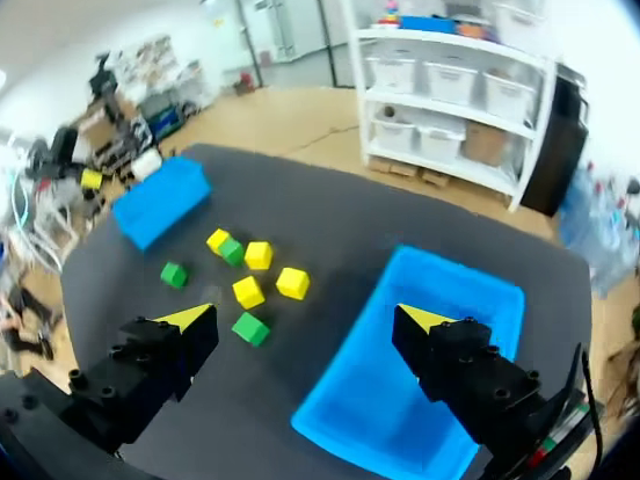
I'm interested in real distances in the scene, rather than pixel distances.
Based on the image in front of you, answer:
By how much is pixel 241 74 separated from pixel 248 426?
4556mm

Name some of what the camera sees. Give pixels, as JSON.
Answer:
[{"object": "thin black cable", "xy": [590, 399]}]

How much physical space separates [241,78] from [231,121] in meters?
1.384

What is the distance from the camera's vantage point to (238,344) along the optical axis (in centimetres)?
29.6

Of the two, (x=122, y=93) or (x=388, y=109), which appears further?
(x=122, y=93)

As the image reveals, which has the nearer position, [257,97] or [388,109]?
[388,109]

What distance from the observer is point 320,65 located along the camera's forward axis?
2800 millimetres

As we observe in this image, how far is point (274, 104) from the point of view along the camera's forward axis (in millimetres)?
2845

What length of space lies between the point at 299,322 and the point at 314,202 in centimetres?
23.1

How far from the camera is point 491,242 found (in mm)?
331

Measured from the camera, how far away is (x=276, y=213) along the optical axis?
1.472 ft

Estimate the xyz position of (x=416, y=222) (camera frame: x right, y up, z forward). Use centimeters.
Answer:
(16.1, 2.8, 38.5)

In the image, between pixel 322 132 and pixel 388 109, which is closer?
pixel 388 109

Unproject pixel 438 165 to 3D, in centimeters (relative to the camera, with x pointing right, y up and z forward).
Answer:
(74.4, 45.5, 135.1)

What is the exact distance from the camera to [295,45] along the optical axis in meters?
2.681

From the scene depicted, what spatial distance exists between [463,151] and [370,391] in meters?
1.531

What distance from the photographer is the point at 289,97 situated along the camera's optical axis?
293.5 cm

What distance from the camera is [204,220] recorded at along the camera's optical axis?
47.0cm
